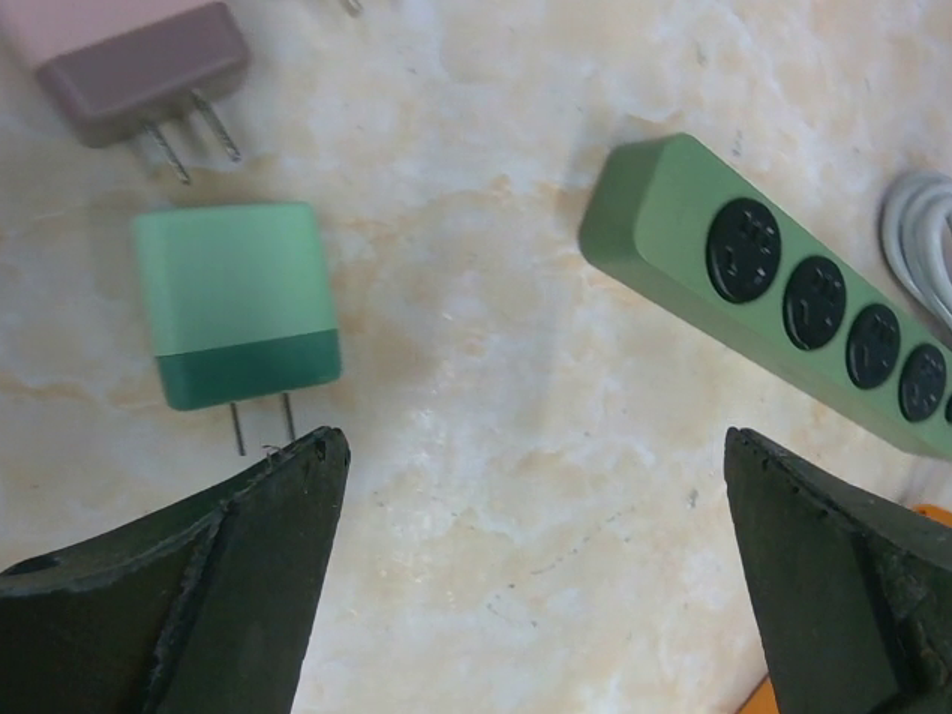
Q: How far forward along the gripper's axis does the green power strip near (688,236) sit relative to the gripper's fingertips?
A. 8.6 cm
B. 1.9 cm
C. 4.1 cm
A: A
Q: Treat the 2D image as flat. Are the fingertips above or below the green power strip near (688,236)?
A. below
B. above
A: A
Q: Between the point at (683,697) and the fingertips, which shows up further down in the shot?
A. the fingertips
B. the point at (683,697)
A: B
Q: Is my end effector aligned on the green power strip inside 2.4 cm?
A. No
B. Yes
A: A
